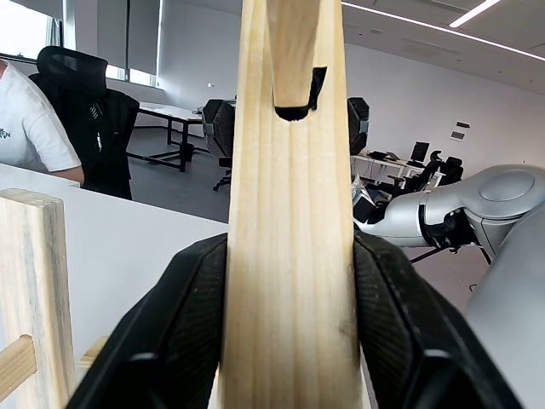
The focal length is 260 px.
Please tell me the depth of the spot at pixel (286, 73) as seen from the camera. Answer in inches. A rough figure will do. 3 in
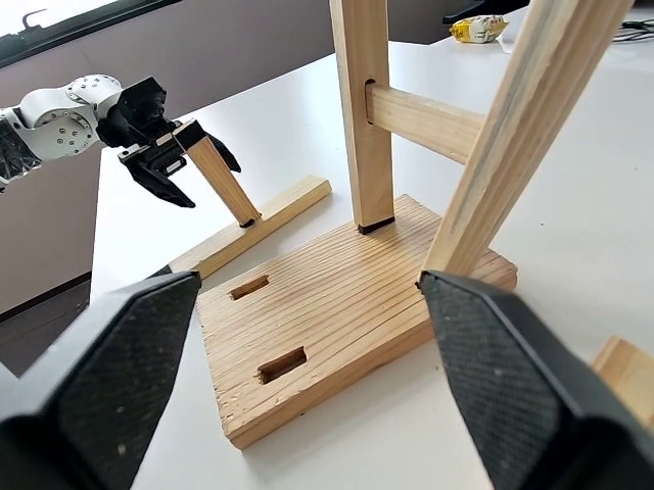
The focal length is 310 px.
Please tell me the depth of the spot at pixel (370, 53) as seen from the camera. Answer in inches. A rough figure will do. 8 in
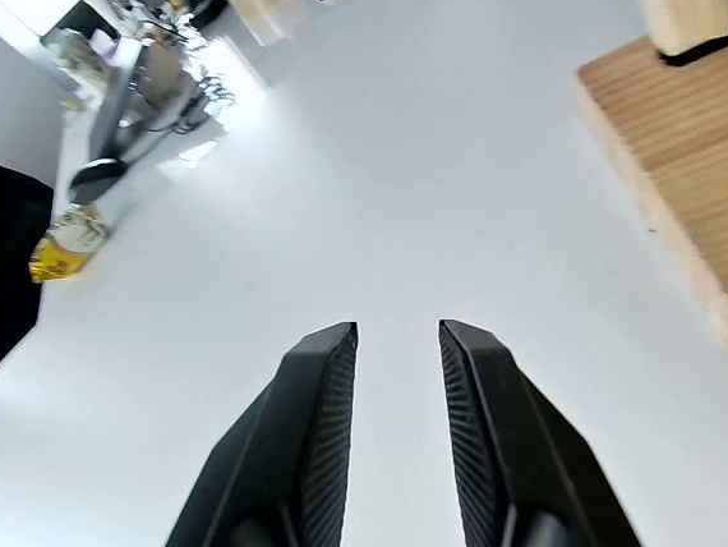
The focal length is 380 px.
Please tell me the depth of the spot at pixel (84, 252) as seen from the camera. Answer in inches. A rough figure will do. 18 in
